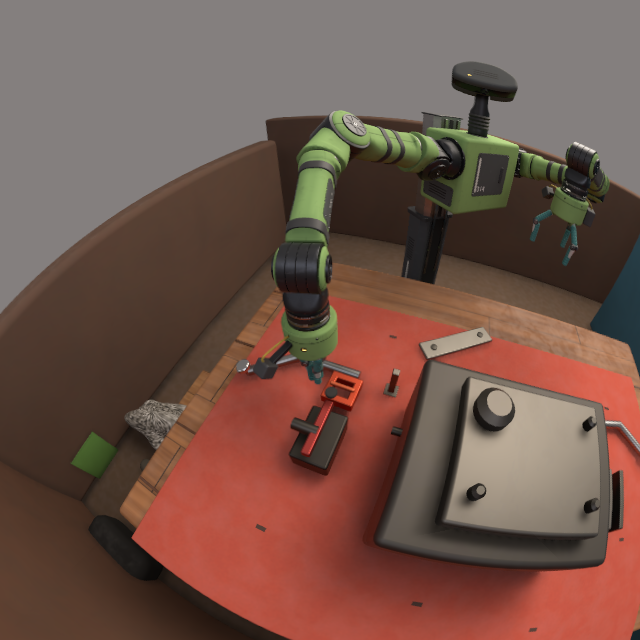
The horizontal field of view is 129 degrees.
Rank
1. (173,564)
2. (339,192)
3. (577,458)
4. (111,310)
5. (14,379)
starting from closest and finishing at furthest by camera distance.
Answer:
1. (577,458)
2. (173,564)
3. (14,379)
4. (111,310)
5. (339,192)

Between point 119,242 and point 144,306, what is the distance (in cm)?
36.7

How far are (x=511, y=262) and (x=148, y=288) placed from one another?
8.706 ft

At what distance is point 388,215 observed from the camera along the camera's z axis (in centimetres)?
226.0

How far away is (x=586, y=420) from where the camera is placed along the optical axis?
254 millimetres

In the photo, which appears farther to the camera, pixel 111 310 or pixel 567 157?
pixel 111 310

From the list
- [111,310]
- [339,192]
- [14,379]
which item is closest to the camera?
[14,379]

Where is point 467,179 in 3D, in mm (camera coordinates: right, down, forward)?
(395, -376, 627)

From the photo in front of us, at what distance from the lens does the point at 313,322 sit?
0.38 m

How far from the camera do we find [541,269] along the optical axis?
75.49 inches

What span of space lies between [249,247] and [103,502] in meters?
1.93

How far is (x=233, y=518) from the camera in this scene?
39.1 centimetres

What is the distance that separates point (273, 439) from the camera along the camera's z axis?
501 millimetres

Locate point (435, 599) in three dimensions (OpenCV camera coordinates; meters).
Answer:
(0.183, 0.443, 0.267)

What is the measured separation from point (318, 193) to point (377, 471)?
457mm

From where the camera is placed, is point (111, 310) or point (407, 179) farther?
point (407, 179)

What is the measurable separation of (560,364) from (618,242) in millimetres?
2152

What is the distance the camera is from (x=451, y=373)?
38.4 cm

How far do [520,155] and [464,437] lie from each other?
90.5 cm

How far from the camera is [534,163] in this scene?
0.61 meters

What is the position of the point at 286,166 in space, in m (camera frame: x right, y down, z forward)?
(-0.300, -1.375, 2.284)

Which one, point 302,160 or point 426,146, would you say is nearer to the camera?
point 302,160

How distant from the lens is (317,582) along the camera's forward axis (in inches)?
12.27
